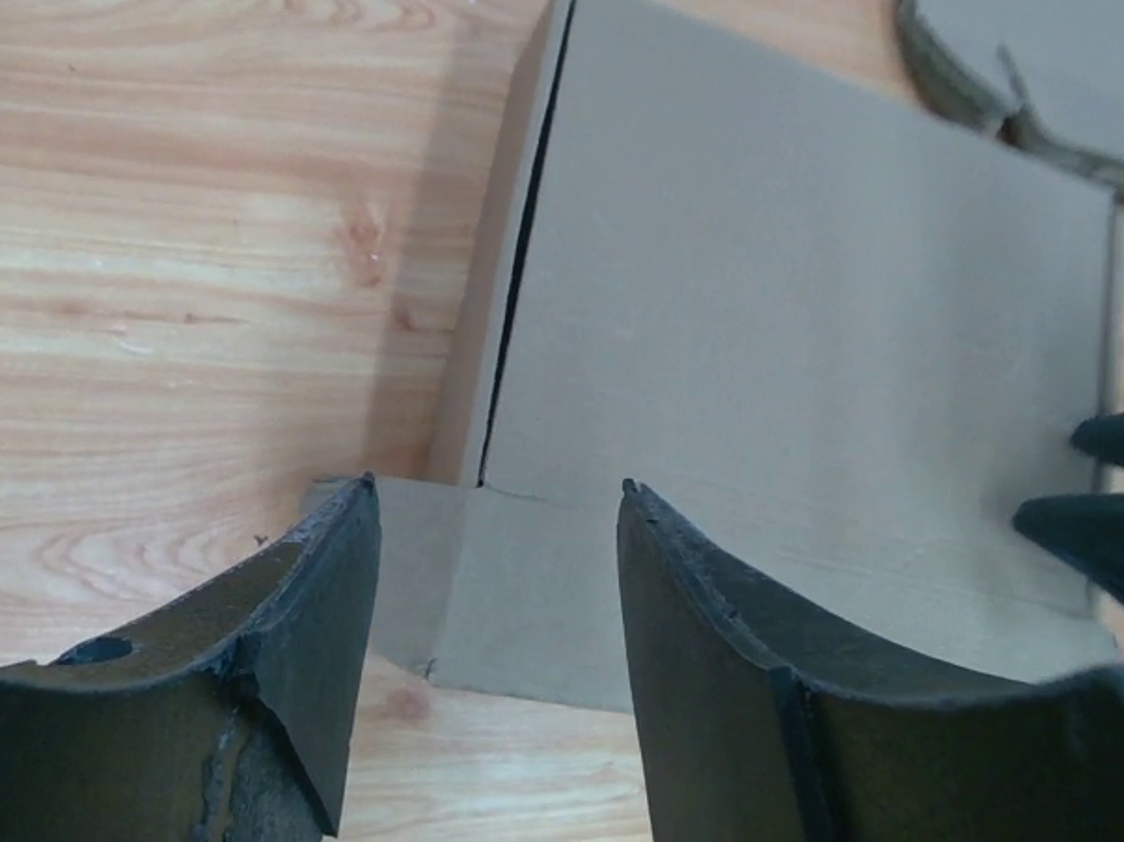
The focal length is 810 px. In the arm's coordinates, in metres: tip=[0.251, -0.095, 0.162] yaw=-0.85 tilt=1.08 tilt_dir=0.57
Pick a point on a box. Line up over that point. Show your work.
Box: pixel (785, 319)
Going straight down, the gripper lands at: (410, 511)
Gap right in the picture ≈ 0.130 m
Gap up in the picture ≈ 0.069 m
Picture right, in the arm's axes = (cos(yaw), sin(yaw)) = (cos(-0.85), sin(-0.85)) = (0.660, -0.751)
Picture up, in the arm's axes = (-sin(yaw), cos(yaw)) = (0.751, 0.660)
Move = gap right * picture right + gap up * picture up = 0.130 * (0.660, -0.751) + 0.069 * (0.751, 0.660) = (0.138, -0.052) m
Target = tip + move = (0.251, -0.095) + (0.138, -0.052) = (0.389, -0.147) m
Length of the move = sqrt(0.138^2 + (-0.052)^2) = 0.147 m
Already lined up (within 0.02 m)? 0.147 >= 0.02, so no
